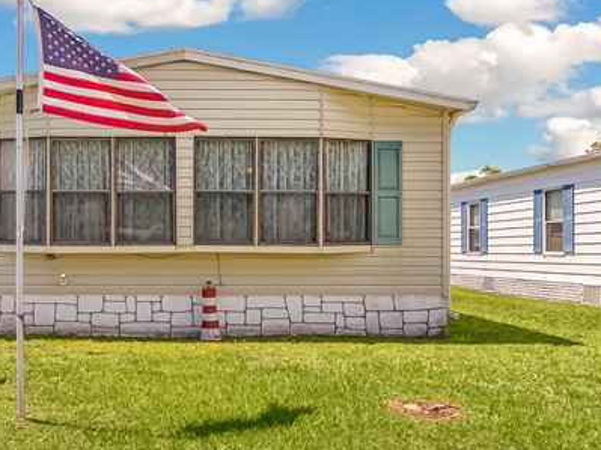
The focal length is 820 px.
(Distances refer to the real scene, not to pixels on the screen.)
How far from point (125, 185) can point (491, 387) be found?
531 centimetres

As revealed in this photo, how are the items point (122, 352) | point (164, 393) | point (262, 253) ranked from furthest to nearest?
point (262, 253)
point (122, 352)
point (164, 393)

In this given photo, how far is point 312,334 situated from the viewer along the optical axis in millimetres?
11139

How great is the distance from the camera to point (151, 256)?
35.2ft

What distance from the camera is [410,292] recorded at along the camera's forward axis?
1150cm

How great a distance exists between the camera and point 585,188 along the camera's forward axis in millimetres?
16837

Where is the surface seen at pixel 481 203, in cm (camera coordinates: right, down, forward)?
(437, -50, 2166)

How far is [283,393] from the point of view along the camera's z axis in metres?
7.06

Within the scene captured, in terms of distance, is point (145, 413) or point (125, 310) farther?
point (125, 310)

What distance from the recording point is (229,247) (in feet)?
35.0

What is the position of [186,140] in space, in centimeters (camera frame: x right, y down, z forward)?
(-153, -111, 1071)

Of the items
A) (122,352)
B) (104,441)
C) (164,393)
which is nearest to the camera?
(104,441)

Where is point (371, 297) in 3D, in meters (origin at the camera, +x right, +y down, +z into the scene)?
(0.90, 0.99, 11.35)

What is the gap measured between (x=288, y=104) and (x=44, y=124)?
128 inches

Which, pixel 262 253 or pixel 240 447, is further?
pixel 262 253

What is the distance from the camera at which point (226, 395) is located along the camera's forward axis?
690 cm

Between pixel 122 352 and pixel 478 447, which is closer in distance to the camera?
pixel 478 447

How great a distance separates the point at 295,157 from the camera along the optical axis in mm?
11079

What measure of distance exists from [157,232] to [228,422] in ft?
16.5

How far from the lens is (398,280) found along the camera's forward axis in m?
11.5

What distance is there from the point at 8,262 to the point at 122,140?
222 cm

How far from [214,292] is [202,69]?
2952 mm

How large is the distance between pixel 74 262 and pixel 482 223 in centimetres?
1325
